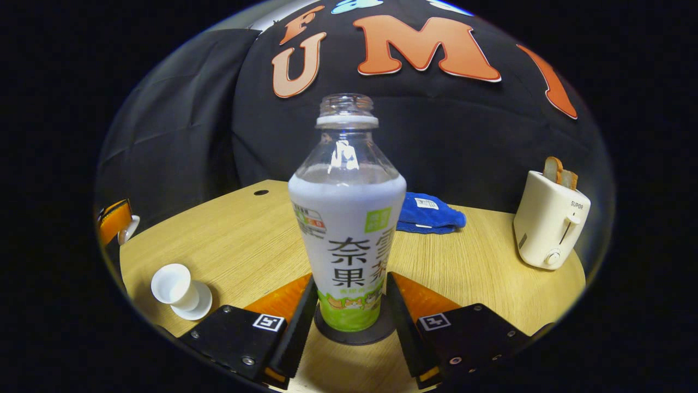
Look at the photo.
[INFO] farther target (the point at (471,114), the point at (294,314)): The point at (471,114)
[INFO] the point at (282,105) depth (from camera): 49.7 cm
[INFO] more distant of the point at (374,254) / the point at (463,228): The point at (463,228)
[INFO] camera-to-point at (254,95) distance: 51.9 cm
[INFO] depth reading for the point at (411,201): 35.2 cm
